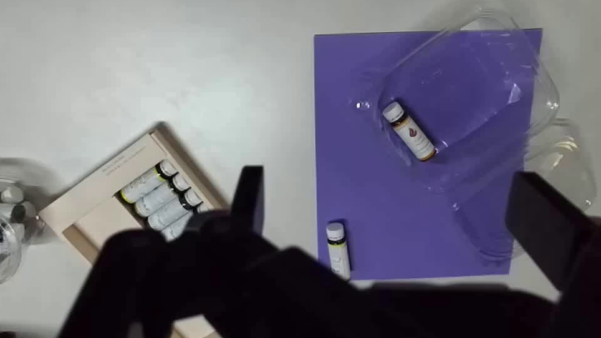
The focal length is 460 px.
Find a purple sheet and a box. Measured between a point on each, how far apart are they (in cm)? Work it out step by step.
Purple sheet: at (331, 169), depth: about 57.1 cm
Box: at (116, 169), depth: about 54.0 cm
Gap in the image plane: about 25.6 cm
Depth gap = 57.1 - 54.0 = 3.1 cm
Distance = sqrt(gap in the image plane^2 + depth gap^2) = sqrt(25.6^2 + 3.1^2) = 25.8 cm
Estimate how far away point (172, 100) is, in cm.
54.0
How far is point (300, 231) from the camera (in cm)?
60.0
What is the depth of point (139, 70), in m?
0.528
